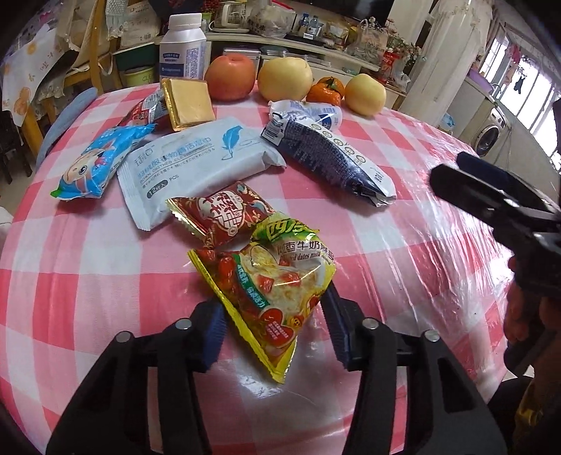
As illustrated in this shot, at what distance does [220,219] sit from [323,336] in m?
0.096

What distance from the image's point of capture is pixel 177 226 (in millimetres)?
144

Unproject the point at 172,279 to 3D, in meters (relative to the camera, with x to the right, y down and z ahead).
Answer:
(-0.066, 0.033, 0.122)

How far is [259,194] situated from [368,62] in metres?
1.600

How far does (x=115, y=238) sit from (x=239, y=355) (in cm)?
12.0

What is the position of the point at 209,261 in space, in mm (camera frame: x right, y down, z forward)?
(-33, 16, 100)

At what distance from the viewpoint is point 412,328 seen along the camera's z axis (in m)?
0.134

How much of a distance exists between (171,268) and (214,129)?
0.421ft

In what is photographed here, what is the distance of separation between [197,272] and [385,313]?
13.7 centimetres

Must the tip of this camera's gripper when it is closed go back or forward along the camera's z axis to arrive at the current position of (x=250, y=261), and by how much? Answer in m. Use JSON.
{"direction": "back", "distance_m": 0.029}

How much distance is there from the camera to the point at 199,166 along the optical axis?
152 mm

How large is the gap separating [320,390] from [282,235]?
9.9 centimetres

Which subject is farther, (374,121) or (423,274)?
(374,121)

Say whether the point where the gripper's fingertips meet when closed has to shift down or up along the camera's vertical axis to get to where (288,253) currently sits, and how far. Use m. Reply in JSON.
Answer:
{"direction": "up", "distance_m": 0.022}

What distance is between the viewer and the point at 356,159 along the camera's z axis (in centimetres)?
19.6

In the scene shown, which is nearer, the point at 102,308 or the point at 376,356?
the point at 376,356

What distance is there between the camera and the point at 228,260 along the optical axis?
98 mm

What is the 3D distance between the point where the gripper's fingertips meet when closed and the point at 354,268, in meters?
0.064

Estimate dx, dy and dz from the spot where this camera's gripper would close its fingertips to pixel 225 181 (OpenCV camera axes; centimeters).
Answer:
(-3.9, -7.1, 2.8)

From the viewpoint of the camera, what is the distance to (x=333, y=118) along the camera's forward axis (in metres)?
0.235

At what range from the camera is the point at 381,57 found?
3.383 ft

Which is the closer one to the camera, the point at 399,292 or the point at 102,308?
the point at 102,308

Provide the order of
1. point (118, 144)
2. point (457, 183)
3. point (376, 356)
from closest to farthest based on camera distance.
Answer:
point (376, 356) < point (457, 183) < point (118, 144)

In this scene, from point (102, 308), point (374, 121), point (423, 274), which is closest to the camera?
point (102, 308)

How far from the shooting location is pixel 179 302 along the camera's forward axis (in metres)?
0.116

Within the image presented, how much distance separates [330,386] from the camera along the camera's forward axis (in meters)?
0.104

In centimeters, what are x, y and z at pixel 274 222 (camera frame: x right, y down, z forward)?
(-0.2, -0.3, 12.1)
